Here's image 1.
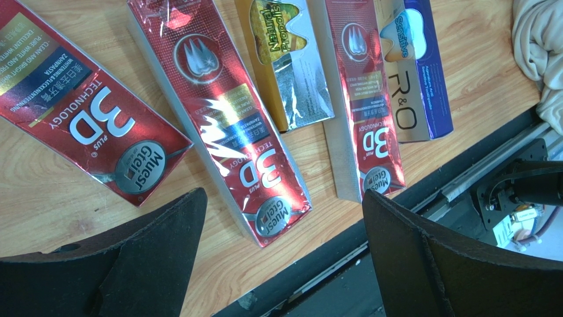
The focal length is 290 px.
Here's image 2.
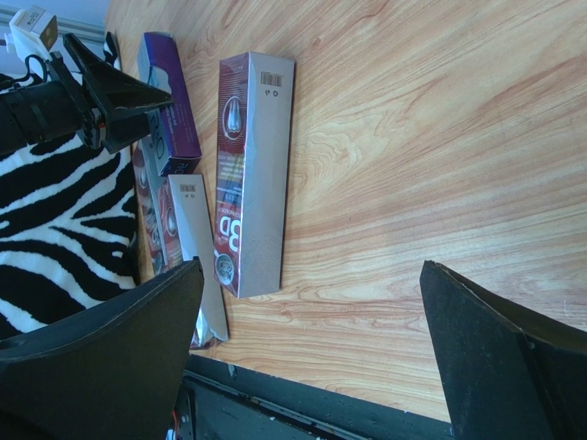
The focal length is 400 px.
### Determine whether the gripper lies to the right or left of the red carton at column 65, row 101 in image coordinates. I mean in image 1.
Right.

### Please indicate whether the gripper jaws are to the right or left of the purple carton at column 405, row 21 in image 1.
Left.

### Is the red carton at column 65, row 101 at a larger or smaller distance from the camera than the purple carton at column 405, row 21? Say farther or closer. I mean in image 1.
Closer.

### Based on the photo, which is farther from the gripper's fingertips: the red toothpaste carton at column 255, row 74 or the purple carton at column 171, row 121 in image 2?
The purple carton.

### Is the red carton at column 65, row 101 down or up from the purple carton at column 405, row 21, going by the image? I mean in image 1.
Down.

